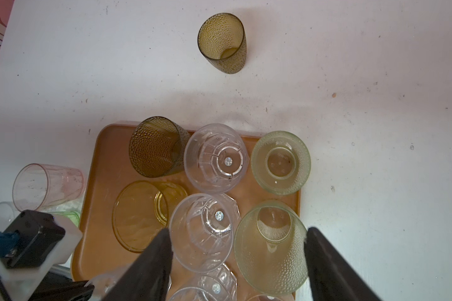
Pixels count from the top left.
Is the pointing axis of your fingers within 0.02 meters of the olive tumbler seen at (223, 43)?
no
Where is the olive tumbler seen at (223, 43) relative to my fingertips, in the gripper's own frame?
0.017 meters left, 0.030 meters up, 0.335 meters forward
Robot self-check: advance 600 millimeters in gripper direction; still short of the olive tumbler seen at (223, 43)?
no
